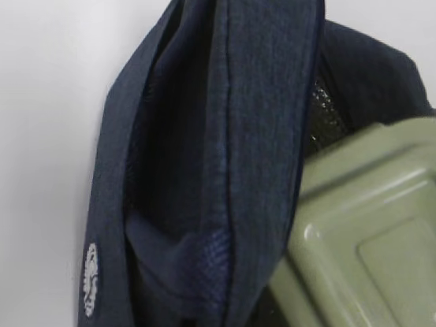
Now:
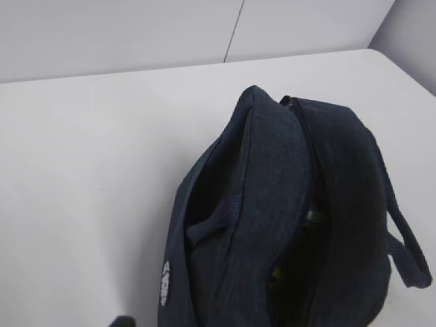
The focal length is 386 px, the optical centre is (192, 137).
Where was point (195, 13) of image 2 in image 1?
out of view
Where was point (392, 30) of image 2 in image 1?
out of view
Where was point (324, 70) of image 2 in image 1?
out of view
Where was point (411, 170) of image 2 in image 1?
out of view
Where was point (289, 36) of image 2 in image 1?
out of view
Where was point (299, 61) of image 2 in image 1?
out of view
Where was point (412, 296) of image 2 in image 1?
out of view
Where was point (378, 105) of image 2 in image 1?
out of view
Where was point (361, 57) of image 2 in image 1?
out of view
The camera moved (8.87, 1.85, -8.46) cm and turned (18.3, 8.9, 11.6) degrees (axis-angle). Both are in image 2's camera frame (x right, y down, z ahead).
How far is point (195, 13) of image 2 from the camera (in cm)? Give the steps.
Same point in image 1: out of view, so can't triangulate
Depth ≈ 59.9 cm
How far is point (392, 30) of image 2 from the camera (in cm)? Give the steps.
Same point in image 1: out of view, so can't triangulate
Depth ≈ 78.9 cm
